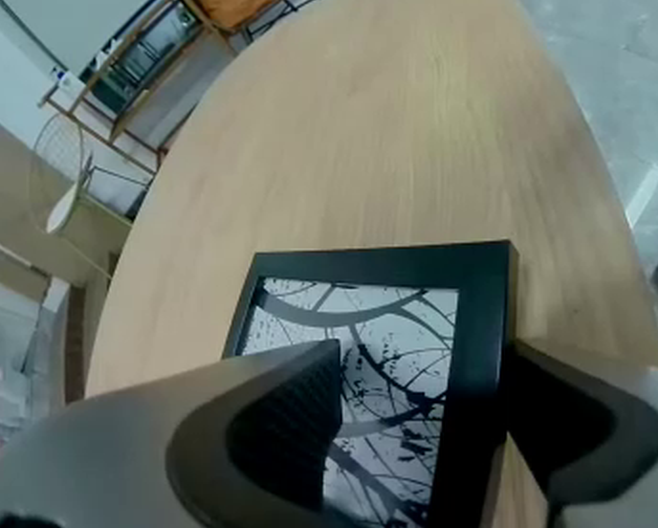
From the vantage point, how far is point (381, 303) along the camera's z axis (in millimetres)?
120

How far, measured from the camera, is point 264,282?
16.4cm

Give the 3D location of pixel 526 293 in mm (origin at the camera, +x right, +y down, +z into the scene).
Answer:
(82, 16, 104)

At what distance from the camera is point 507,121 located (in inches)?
5.19

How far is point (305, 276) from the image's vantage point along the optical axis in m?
0.147

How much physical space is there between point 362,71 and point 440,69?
83mm

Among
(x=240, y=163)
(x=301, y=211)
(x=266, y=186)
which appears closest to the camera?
(x=301, y=211)

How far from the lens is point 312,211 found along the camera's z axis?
196 mm

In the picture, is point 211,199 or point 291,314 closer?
point 291,314

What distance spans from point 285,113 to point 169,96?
60.91 inches

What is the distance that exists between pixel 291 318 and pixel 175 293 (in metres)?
0.164

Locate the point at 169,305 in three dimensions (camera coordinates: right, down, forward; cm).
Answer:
(-14.1, 3.9, 26.1)

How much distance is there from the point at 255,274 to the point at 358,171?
0.297ft

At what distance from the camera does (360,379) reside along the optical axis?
11.9 cm

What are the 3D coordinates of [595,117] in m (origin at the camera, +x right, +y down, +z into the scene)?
(0.640, -0.346, 0.445)

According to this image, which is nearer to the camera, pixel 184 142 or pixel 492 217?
pixel 492 217

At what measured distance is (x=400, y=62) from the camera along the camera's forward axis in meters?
0.207

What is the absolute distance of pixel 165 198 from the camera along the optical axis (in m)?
0.359

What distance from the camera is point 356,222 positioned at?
17.1 centimetres

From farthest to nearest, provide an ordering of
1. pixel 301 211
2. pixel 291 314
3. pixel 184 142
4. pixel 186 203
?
pixel 184 142, pixel 186 203, pixel 301 211, pixel 291 314

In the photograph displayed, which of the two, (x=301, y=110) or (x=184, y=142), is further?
(x=184, y=142)

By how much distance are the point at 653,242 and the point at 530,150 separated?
56.6 centimetres

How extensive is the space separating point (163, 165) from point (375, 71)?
0.353 metres
